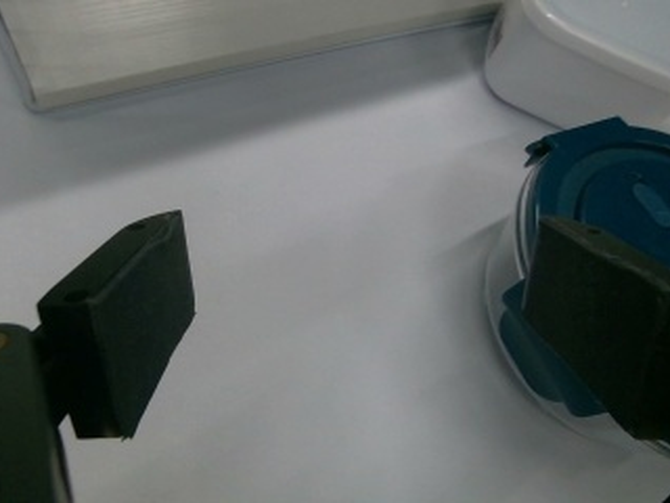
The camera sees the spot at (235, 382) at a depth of 18.5 cm.
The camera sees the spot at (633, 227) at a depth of 18.1 cm.
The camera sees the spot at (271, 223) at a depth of 22.3 cm.
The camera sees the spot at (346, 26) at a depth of 28.3 cm.
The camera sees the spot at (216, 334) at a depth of 19.2 cm.
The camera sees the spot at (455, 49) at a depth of 32.4 cm.
